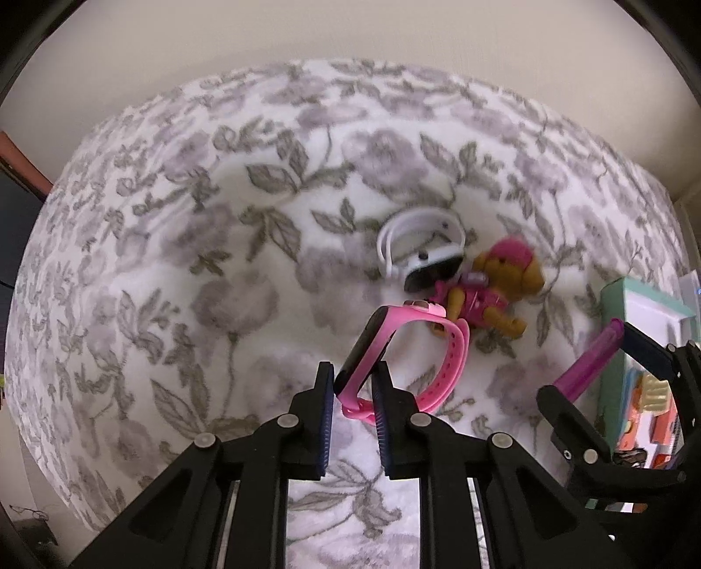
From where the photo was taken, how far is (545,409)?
10.1 centimetres

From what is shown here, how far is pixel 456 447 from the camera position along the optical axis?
0.06 m

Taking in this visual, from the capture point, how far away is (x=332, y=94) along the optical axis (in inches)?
8.64

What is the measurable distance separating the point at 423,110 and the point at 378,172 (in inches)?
4.02

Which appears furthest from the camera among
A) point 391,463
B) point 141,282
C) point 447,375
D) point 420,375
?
point 141,282

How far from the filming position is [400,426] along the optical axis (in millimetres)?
76

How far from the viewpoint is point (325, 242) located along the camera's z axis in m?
0.17

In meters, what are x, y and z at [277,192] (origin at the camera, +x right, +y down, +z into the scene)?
(-0.055, -0.082, 0.188)

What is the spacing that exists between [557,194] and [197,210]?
318mm

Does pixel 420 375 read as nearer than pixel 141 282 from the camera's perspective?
Yes

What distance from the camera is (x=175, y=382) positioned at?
0.16m

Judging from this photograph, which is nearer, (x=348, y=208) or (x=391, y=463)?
(x=391, y=463)

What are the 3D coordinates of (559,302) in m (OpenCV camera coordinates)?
(0.156, 0.001, 0.155)

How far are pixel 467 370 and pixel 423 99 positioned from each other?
25.7 cm

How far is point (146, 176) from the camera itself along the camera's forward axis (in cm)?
21.2

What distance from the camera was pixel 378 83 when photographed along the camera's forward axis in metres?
0.22

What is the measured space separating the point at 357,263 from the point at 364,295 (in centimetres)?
2.2

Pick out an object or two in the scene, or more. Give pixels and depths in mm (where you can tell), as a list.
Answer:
- white watch (423, 250)
- pink watch (394, 350): 155 mm
- small toy dog (486, 289): 139 mm
